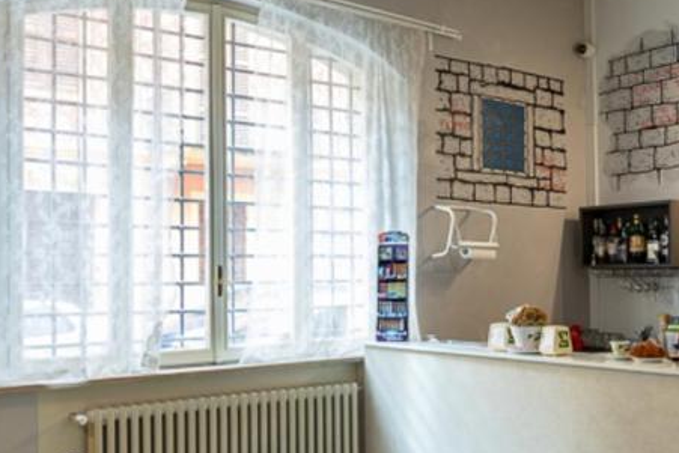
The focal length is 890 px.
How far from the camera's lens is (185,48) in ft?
14.3

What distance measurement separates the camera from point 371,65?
4901 millimetres

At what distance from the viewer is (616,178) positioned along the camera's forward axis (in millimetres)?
5798

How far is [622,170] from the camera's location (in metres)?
5.75

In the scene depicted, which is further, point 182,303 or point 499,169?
point 499,169

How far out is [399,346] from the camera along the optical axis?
14.8ft

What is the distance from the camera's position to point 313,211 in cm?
468

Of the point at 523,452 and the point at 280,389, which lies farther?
the point at 280,389

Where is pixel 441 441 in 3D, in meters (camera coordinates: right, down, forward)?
(0.49, 1.03, 4.21)

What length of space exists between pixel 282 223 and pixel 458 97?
1.45m

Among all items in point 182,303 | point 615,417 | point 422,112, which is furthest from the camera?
point 422,112

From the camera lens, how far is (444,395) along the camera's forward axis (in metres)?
4.19

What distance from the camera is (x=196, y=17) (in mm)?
4397

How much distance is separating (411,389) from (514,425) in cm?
73

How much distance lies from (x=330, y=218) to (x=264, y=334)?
0.71 m

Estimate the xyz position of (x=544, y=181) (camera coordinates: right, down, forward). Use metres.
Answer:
(1.34, -0.29, 5.69)

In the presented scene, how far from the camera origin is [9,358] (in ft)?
12.2

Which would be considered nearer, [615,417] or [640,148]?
[615,417]

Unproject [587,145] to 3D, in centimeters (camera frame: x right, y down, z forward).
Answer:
(170, -56, 595)

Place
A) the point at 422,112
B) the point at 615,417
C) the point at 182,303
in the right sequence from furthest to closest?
the point at 422,112 > the point at 182,303 > the point at 615,417

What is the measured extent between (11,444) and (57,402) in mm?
239

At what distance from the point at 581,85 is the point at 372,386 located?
2.65m

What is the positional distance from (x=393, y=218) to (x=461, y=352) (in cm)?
107
